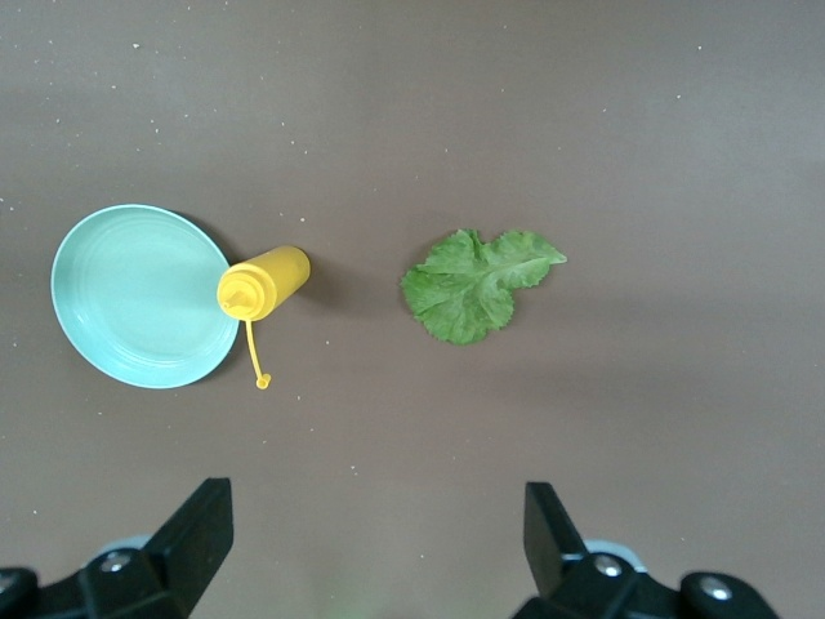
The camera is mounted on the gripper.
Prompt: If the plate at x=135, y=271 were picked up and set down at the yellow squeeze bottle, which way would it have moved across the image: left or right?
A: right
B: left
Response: A

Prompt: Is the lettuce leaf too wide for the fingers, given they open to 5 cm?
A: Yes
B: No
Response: A

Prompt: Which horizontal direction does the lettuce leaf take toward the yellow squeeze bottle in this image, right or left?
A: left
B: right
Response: A

